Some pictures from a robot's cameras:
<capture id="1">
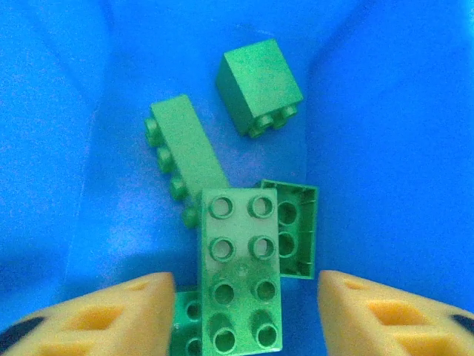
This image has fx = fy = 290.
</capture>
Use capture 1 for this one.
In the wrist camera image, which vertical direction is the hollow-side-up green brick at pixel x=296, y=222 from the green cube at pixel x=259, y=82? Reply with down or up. down
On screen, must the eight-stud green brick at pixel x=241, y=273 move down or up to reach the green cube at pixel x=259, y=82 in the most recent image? up
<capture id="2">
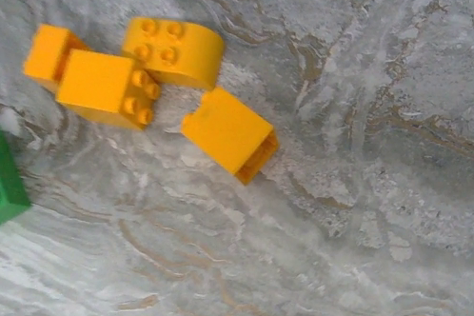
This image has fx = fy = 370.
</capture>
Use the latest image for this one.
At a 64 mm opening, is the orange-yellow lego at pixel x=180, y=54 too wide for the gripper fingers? no
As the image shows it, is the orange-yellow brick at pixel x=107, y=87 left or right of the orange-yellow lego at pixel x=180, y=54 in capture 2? left
